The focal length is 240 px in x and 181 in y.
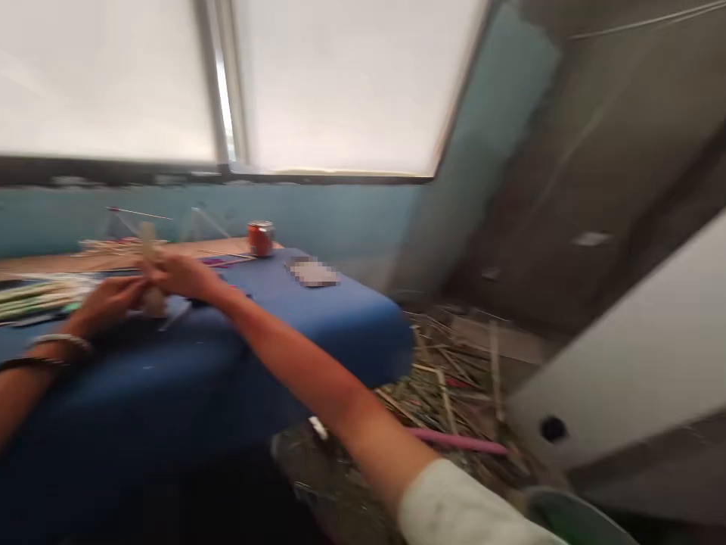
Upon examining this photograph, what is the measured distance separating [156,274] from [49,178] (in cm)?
59.9

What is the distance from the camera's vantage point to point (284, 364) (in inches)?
10.40

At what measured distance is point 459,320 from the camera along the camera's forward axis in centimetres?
164.5

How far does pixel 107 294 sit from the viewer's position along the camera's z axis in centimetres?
24.9

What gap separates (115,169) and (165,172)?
0.111 meters

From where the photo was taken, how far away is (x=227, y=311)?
28.0 cm

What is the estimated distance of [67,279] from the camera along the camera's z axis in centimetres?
31.8

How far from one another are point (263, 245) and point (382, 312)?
1.169ft

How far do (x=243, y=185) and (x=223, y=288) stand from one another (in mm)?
601

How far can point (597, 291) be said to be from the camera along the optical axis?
1.741 m

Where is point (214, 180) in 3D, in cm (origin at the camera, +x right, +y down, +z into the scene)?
(-43.7, -36.2, 63.4)

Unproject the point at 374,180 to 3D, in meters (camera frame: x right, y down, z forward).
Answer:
(0.041, -0.525, 1.064)

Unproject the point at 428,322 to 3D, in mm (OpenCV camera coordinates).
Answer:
(338, 354, 1400)

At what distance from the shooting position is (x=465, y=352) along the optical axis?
145.3cm

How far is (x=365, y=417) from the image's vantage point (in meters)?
0.227

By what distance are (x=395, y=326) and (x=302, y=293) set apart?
171mm

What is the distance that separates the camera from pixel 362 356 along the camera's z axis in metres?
0.367
